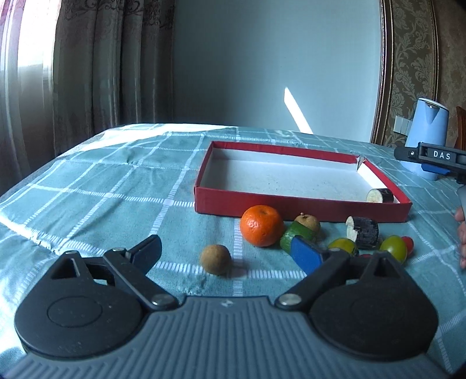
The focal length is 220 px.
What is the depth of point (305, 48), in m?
0.971
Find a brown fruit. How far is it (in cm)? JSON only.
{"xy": [215, 258], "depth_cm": 16.8}
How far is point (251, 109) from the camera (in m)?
1.213
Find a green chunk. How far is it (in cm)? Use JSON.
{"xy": [295, 229], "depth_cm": 19.3}
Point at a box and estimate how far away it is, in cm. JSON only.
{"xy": [240, 175], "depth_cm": 35.0}
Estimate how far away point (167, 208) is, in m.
0.262
